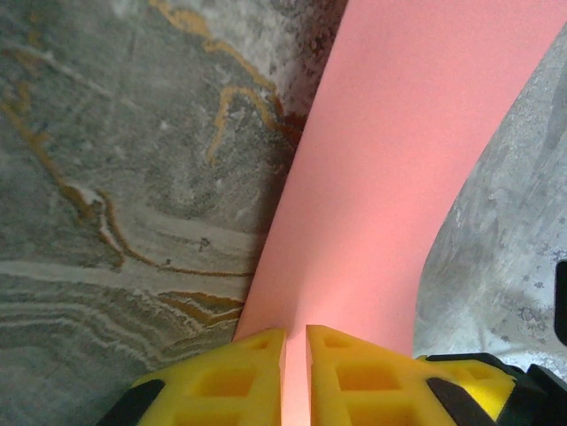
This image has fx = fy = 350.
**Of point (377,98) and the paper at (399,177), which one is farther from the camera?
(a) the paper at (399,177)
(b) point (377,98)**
a

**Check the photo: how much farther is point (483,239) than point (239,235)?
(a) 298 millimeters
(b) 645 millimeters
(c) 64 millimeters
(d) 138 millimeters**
d

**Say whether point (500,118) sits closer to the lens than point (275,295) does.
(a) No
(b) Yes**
a

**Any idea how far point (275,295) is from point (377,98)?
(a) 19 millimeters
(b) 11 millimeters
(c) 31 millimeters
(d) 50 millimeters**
d

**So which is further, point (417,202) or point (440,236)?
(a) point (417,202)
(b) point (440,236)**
b

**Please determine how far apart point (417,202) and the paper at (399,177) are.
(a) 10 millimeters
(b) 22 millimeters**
b

